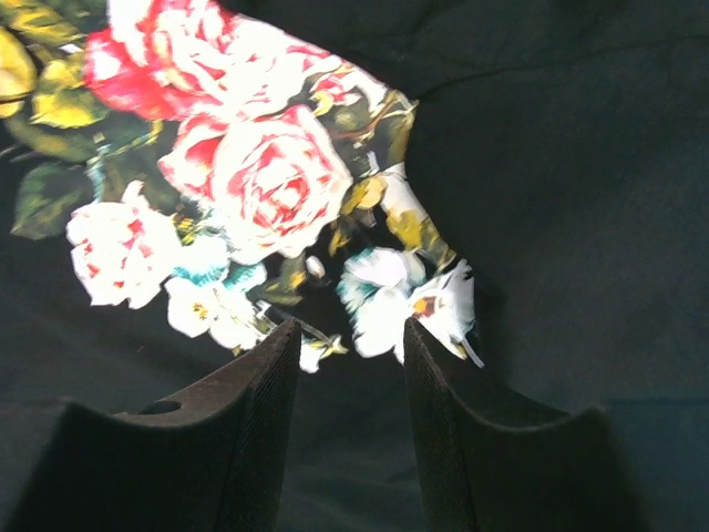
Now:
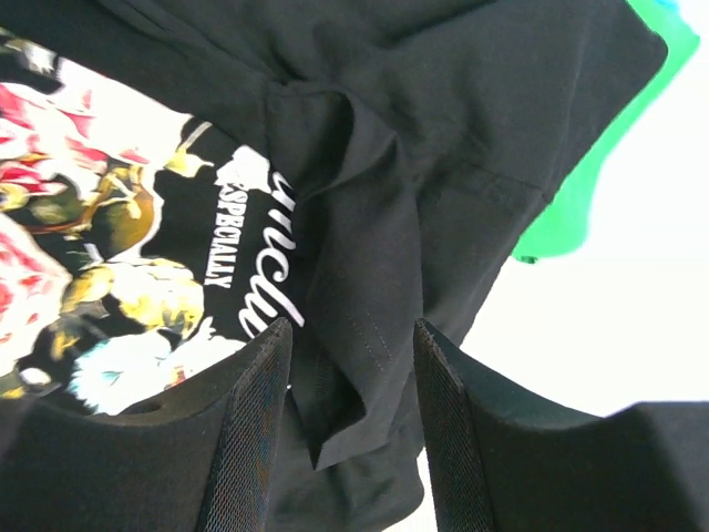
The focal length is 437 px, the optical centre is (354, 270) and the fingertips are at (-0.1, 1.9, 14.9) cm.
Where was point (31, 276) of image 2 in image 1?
[325, 175]
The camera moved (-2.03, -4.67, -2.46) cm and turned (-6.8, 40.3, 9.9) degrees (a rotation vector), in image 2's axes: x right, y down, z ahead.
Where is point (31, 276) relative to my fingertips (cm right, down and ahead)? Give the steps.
Same point in image 1: (325, 175)
Lens distortion: small
Corrected for the turn = (325, 175) rotated by (6.8, -40.3, -9.9) degrees = (-114, 109)
Disparity in y = 109 - 276 = -167 px
Pixels from centre = 109 - 270 = -161 px
Depth = (focal length · move down - pixels from centre · move ahead) / disparity = (437 · (-4.67) - (-161) · (-2.46)) / (-167) = (-2040.79 - 396.06) / (-167) = -2436.85 / (-167) = 14.6 cm
Right of the camera ≈ -11.0 cm
Down from the camera ≈ 0.2 cm
From the fingertips = (right, down, depth) - fingertips = (-11.0, 0.2, 14.6) - (-0.1, 1.9, 14.9) = (-10.9, -1.7, -0.3) cm
Between the fingers? no
